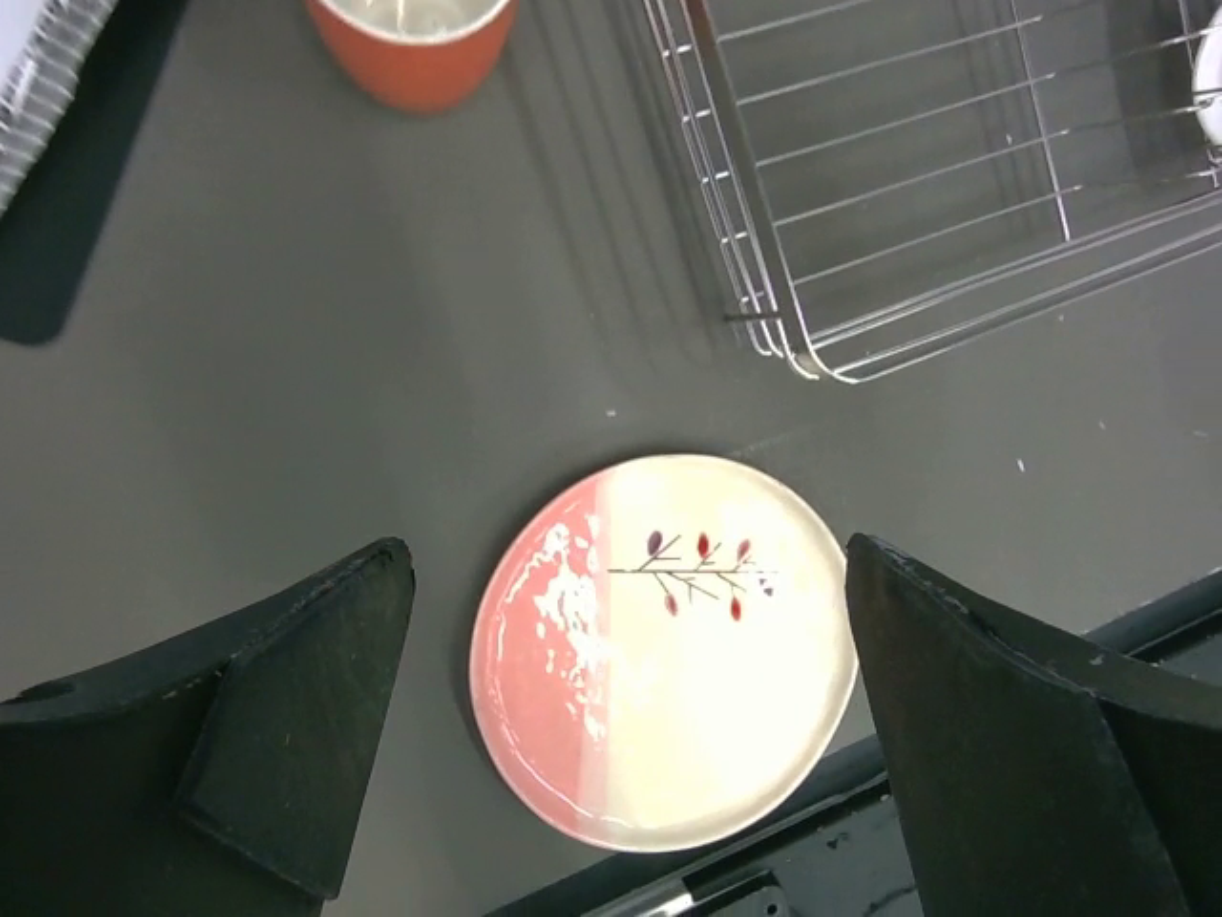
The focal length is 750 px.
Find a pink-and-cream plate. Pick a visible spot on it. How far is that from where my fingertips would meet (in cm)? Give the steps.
Where the fingertips would meet: at (625, 556), depth ~ 14.9 cm
Pink-and-cream plate: at (663, 660), depth ~ 38.9 cm
Ahead = object depth - fingertip depth = 38.9 - 14.9 = 24.0 cm
Right of the fingertips ~ 2.1 cm
Down from the fingertips ~ 8.5 cm
Straight-line distance = sqrt(ahead**2 + right**2 + down**2) = sqrt(24.0**2 + 2.1**2 + 8.5**2) = 25.5 cm
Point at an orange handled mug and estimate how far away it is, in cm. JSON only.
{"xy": [417, 56], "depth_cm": 25.6}
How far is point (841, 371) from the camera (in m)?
0.399
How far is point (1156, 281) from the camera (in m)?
0.451
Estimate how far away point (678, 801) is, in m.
0.397
